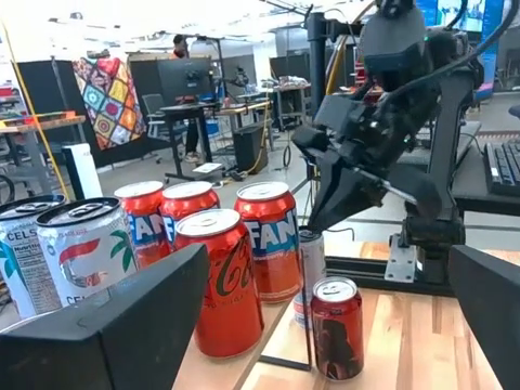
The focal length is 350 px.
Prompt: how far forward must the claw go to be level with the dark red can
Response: To be level with the dark red can, the gripper must still advance 24.8 centimetres.

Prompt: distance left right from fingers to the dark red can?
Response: The left-right offset of the dark red can with respect to the end effector is 3.4 centimetres to the right.

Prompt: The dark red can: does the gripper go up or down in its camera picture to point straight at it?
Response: In the gripper's camera frame, the direction toward the dark red can is down.

